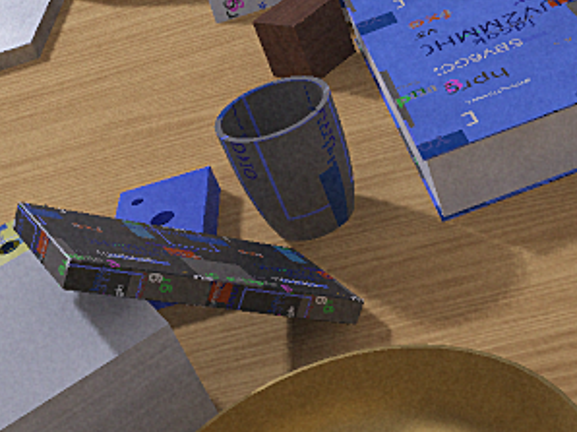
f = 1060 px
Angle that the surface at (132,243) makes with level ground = 42°
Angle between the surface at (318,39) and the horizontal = 90°
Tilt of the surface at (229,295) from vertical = 0°
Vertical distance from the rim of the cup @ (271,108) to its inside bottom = 2 inches
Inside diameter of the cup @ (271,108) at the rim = 2 inches
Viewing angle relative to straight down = 59°
